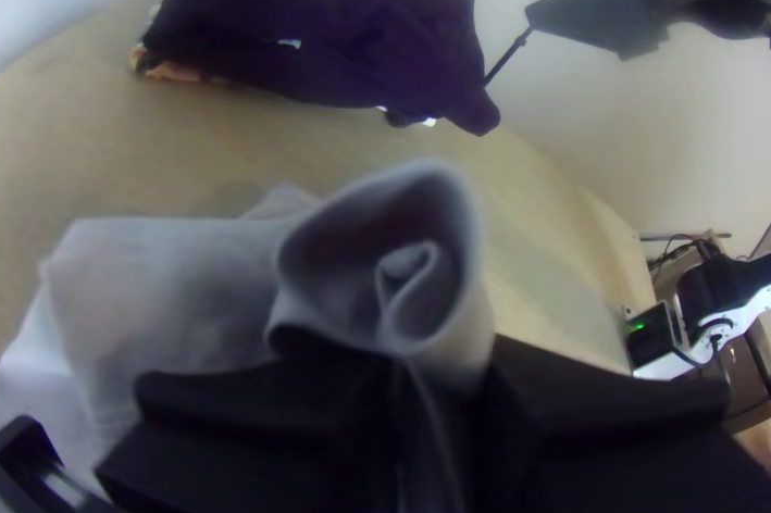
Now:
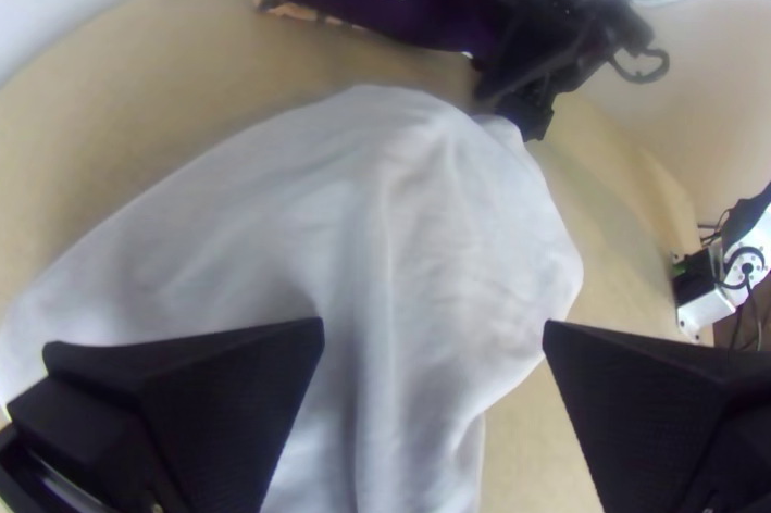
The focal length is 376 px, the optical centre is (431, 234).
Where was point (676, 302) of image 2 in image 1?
[632, 365]
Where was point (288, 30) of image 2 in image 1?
[171, 95]
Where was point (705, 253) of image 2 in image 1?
[661, 309]
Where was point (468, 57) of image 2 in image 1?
[382, 111]
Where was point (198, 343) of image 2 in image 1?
on the gripper
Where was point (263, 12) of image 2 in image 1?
[141, 75]
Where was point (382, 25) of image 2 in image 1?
[275, 83]
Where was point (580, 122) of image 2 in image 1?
[514, 172]
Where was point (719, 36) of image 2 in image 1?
[657, 54]
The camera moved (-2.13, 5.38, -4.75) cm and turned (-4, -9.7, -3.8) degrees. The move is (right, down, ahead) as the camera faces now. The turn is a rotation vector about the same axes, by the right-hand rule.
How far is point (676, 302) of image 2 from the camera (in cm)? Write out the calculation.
Same point in image 1: (632, 365)
Lens distortion: too large to triangulate
Depth: about 35.3 cm
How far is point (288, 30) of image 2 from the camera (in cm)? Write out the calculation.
Same point in image 1: (171, 95)
Lens distortion: too large to triangulate
Depth: about 28.1 cm
